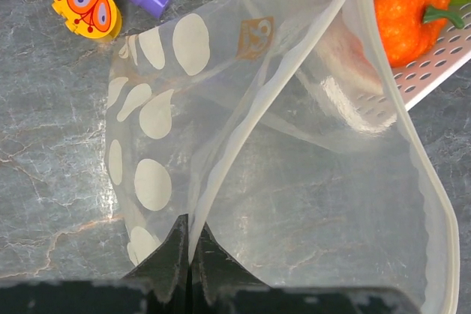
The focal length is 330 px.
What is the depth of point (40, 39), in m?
0.289
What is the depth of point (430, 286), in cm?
40.5
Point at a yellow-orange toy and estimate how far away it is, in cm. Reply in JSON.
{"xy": [88, 15], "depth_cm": 25.9}
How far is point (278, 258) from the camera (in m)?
0.373
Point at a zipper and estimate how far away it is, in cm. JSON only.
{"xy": [444, 200], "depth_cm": 36.3}
